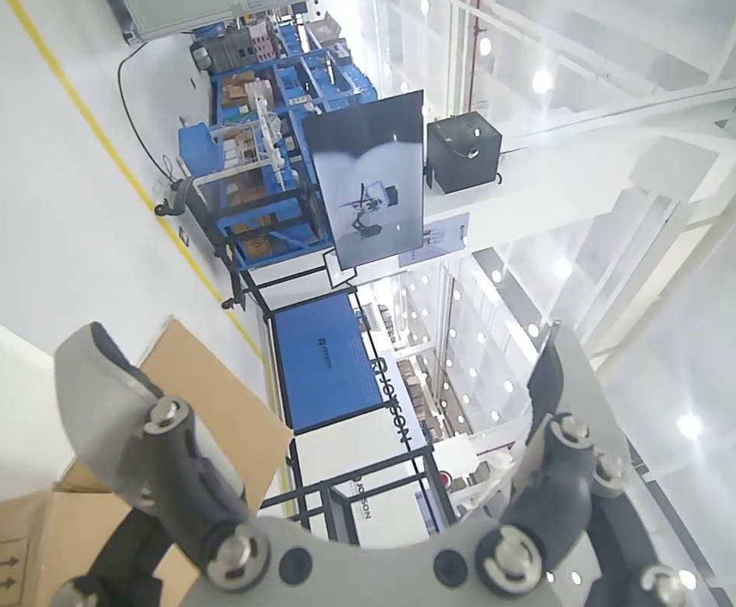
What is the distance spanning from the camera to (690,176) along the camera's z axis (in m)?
3.503

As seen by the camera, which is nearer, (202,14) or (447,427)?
(202,14)

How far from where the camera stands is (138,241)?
6.380 feet

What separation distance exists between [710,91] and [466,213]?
8.294 feet

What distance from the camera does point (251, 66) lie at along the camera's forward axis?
5027 millimetres

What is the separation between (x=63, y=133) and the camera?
154.2cm

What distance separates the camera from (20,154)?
125.6 centimetres

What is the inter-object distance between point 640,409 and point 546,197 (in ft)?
9.923

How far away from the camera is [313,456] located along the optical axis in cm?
318.0

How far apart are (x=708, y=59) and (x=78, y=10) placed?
15.896 ft

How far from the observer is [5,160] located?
1.179 m

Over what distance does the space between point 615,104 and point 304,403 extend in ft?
15.339

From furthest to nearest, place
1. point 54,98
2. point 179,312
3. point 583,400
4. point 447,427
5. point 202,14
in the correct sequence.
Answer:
point 447,427 > point 202,14 > point 179,312 > point 54,98 > point 583,400

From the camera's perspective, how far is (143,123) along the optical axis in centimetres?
244.2

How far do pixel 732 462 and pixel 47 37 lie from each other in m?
6.158

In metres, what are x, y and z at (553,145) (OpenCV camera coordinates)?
(2.101, -1.794, 4.039)

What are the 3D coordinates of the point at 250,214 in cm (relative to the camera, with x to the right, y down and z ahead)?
(-97.3, -73.5, 302.0)

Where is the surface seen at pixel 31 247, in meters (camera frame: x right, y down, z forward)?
(-1.154, -0.195, 1.207)

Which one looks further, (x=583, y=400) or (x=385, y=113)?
(x=385, y=113)

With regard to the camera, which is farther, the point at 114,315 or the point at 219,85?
the point at 219,85

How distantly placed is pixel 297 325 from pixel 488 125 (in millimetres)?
2896

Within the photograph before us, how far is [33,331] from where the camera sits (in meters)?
1.120

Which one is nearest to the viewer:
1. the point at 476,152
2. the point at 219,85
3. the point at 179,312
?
the point at 179,312
